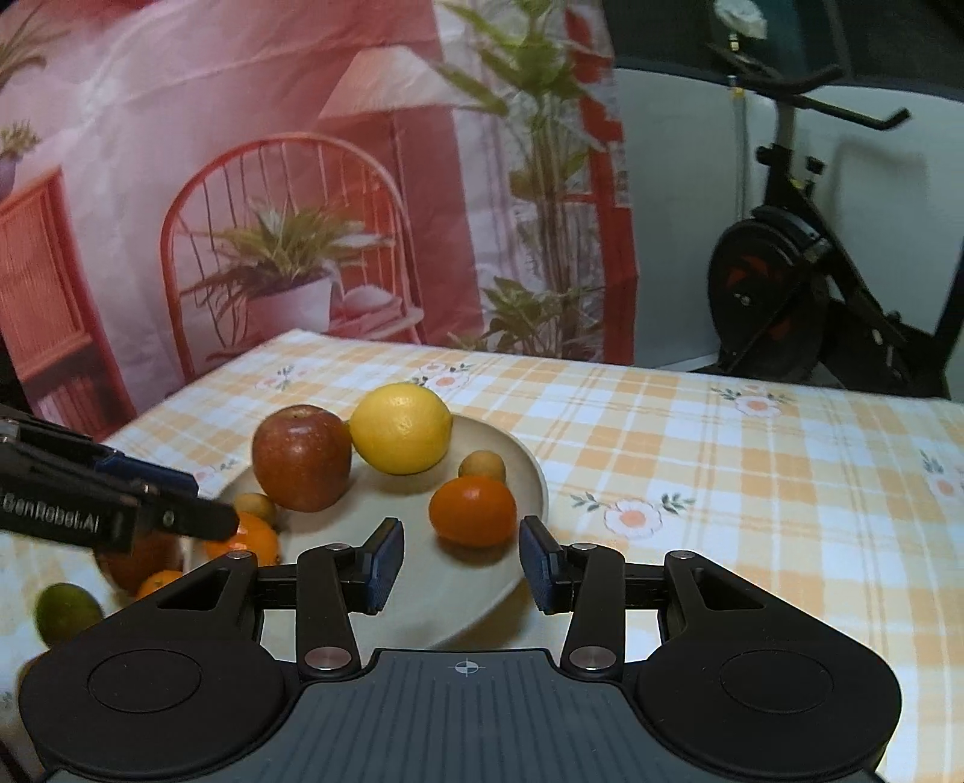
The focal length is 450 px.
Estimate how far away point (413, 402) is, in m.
0.26
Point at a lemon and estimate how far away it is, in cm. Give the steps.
Location: (399, 425)
Endpoints: (349, 428), (451, 428)
Span in pixels = 451 - 349 = 102 px
Physical span ≈ 6.0 cm
Distance from the camera = focal length · physical span / span in pixels = 450 · 6.0 / 102 = 26.5 cm
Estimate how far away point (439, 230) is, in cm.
72.2
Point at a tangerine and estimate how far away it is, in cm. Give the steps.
Location: (473, 509)
Endpoints: (428, 511), (516, 511)
Span in pixels = 516 - 428 = 88 px
Physical span ≈ 4.3 cm
Distance from the camera = focal length · physical span / span in pixels = 450 · 4.3 / 88 = 22.0 cm
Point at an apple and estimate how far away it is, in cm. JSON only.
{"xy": [302, 444], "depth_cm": 23.3}
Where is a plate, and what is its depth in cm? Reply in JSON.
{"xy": [446, 588], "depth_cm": 19.8}
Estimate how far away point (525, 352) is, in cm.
88.9
